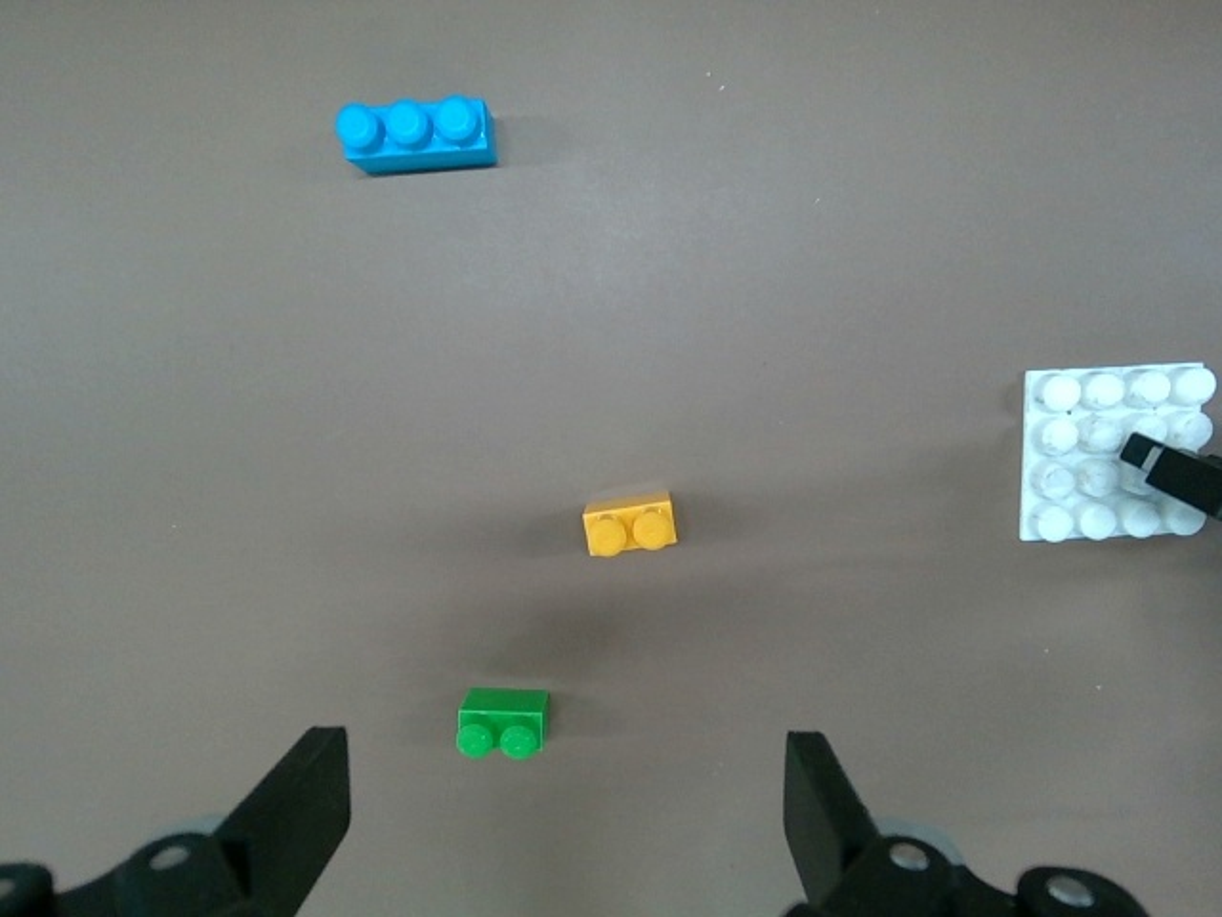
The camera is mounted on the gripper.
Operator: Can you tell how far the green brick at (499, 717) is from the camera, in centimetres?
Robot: 54.2 centimetres
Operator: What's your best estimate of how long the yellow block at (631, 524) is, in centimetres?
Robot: 6.0 centimetres
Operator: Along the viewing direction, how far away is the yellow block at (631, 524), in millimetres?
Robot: 515 millimetres
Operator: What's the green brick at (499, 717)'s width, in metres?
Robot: 0.063 metres
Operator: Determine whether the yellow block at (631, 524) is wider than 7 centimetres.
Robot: No
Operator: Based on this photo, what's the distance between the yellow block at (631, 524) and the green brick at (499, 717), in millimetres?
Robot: 175 millimetres
